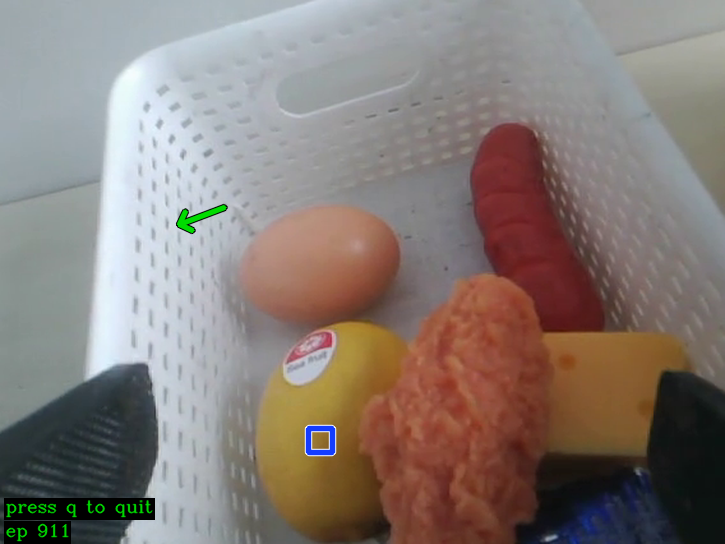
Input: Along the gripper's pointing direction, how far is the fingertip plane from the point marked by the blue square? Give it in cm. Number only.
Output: 3.2
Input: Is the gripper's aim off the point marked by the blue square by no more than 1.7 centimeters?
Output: No
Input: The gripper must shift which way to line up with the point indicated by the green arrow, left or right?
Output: left
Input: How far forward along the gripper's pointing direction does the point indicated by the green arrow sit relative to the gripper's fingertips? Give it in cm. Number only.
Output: 9.8
